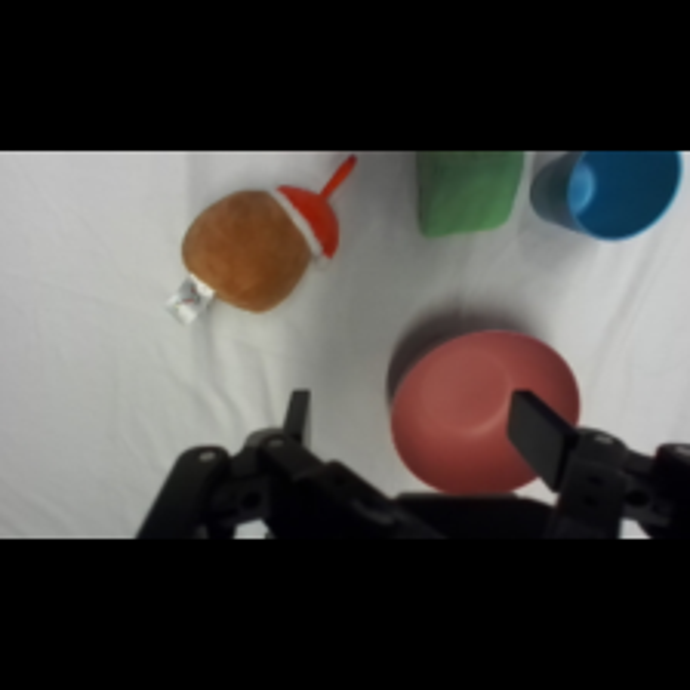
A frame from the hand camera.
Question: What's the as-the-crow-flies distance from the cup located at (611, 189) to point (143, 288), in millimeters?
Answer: roughly 450 mm

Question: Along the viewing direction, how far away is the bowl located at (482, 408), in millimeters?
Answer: roughly 412 mm

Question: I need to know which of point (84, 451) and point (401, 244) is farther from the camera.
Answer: point (84, 451)

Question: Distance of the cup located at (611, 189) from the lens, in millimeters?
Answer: roughly 325 mm

